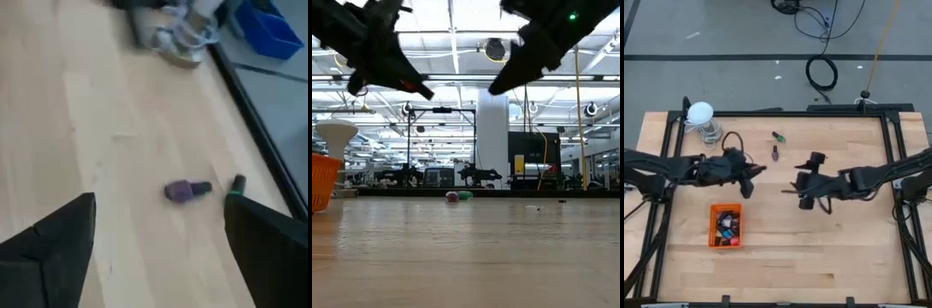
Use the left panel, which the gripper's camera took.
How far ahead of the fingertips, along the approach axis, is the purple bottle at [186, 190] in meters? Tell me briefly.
0.186m or so.

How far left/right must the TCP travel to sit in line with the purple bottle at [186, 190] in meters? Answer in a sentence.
I'd say 0.051m to the right.

